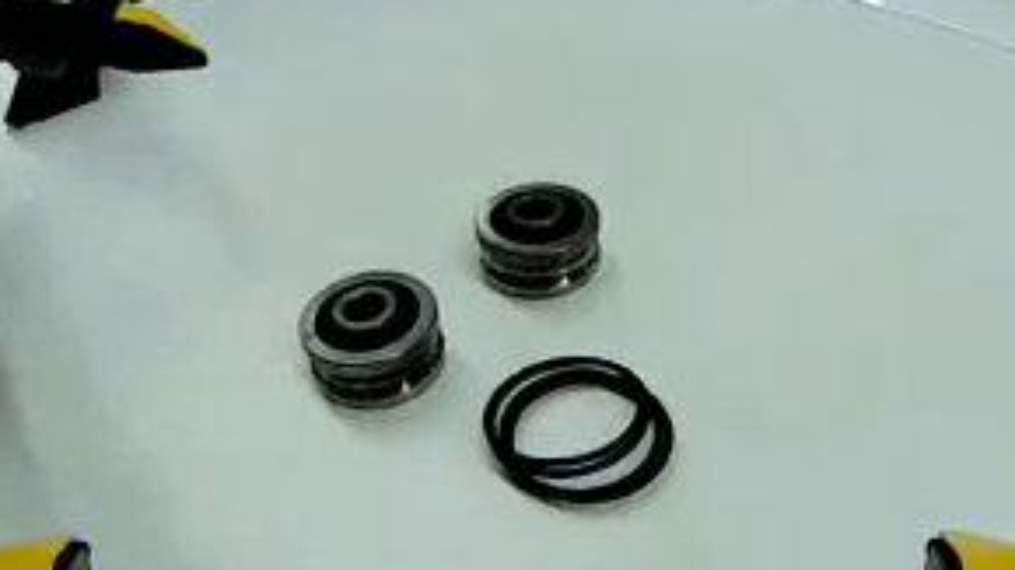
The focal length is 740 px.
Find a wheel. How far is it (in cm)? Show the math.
Position in the image: (376, 333)
Edges: (307, 356), (440, 323)
Apparent size = sqrt((440 - 307)^2 + (356 - 323)^2) = 137 px
Real size: about 3.9 cm
Distance = focal length * real size / apparent size = 740 * 3.9 / 137 = 21.1 cm
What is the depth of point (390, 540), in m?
0.167
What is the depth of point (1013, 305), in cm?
20.8
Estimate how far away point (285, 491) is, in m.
0.180
